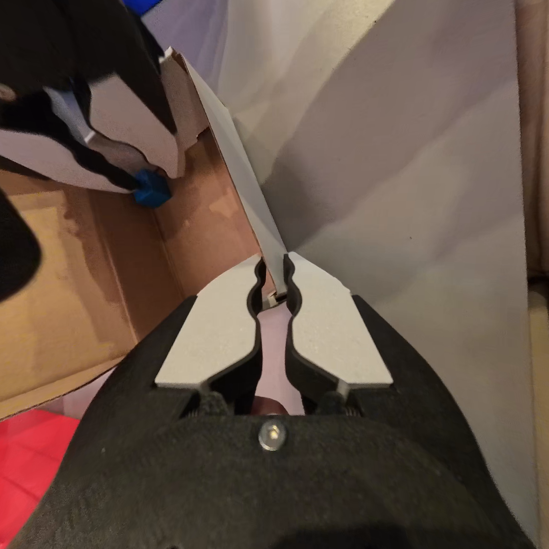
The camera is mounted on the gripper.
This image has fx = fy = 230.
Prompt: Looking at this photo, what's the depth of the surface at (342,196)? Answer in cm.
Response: approx. 14.9 cm

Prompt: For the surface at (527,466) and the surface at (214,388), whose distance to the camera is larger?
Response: the surface at (527,466)

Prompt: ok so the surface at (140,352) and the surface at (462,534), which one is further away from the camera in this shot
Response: the surface at (140,352)

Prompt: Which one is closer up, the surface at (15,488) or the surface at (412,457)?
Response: the surface at (412,457)

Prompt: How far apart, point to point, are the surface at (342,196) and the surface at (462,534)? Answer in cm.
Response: approx. 14.5 cm

